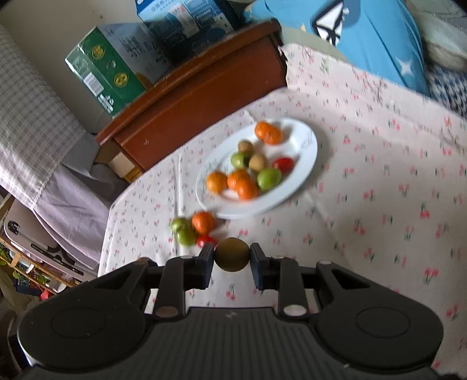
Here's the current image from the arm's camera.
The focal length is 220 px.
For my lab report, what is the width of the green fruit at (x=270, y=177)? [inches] 1.2 inches
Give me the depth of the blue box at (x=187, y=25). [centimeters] 49.4 centimeters
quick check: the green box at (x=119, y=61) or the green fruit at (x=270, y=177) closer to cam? the green fruit
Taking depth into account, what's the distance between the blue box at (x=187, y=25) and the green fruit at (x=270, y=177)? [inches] 22.2 inches
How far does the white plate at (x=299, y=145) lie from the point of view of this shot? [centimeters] 30.6 centimeters
